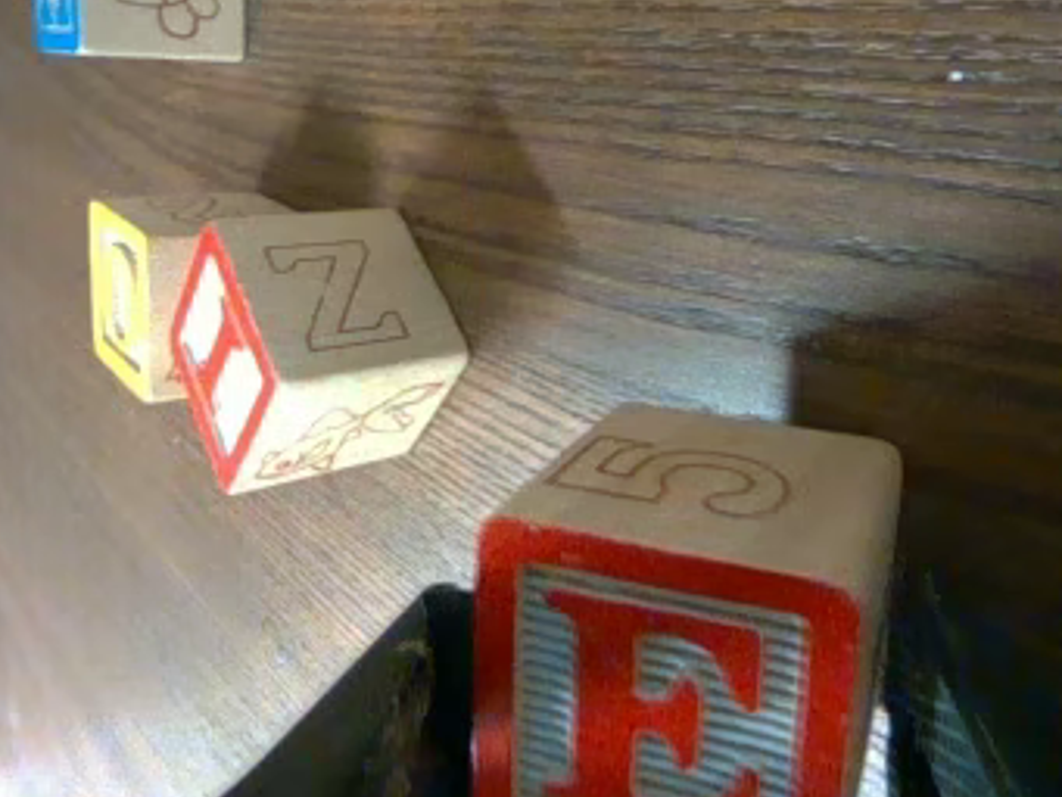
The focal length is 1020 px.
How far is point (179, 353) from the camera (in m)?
0.155
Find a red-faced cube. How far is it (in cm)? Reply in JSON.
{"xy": [319, 344], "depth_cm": 13.7}
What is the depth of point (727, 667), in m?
0.073
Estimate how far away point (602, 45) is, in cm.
12.4
